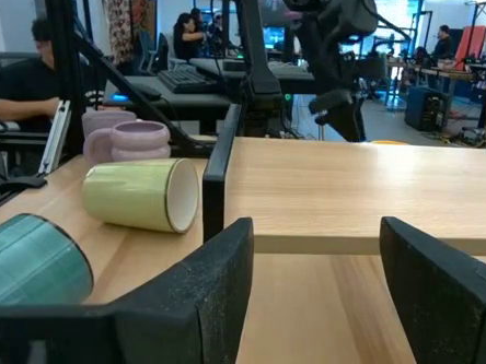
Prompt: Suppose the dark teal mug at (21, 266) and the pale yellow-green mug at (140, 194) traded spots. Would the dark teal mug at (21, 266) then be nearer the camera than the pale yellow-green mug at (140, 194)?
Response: no

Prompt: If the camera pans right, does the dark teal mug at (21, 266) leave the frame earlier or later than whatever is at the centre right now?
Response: earlier

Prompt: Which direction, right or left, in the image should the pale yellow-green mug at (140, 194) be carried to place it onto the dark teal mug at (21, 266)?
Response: left

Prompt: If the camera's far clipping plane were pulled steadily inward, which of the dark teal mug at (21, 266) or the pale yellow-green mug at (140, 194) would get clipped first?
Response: the pale yellow-green mug

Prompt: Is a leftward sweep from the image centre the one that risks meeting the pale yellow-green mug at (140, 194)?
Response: yes

